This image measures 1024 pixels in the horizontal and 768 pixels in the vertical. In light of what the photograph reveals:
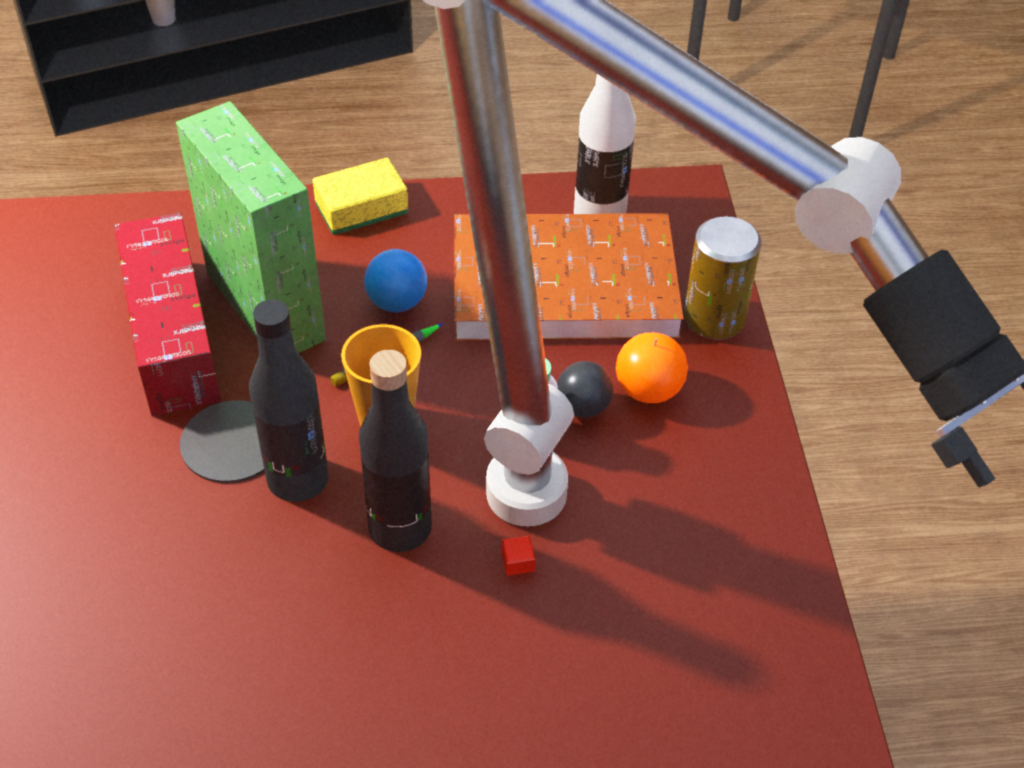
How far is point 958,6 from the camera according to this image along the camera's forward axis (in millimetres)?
3477

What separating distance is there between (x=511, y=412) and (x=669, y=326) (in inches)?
12.15

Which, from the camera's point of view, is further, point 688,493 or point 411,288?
point 411,288

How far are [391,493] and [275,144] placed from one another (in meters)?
1.99

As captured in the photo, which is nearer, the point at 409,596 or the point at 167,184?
the point at 409,596

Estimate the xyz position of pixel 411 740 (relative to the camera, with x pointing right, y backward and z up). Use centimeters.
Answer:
(-8.5, -119.8, -30.1)

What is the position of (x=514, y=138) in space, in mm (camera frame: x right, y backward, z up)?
(2, -1055, 182)

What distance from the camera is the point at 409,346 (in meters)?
1.37

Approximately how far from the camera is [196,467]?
4.519ft

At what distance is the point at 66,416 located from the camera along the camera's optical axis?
1421 mm

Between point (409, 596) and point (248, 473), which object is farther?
point (248, 473)

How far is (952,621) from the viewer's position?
2.34m

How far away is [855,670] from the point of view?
1249mm

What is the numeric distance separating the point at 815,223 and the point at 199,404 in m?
0.68

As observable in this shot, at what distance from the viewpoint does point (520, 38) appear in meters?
3.36

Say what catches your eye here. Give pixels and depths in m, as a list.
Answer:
- box [166, 314]: 1.412 m

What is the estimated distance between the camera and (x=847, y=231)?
1019 millimetres

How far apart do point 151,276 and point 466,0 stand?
2.013 feet
